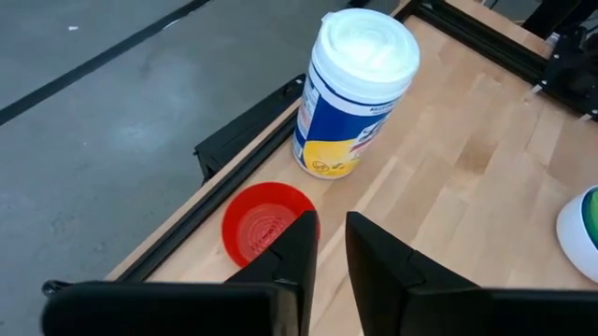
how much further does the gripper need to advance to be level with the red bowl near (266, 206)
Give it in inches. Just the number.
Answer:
11.1
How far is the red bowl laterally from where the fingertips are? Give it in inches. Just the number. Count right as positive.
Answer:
-2.4
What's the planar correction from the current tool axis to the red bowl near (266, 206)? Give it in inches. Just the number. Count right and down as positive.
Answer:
-2.4, 5.3
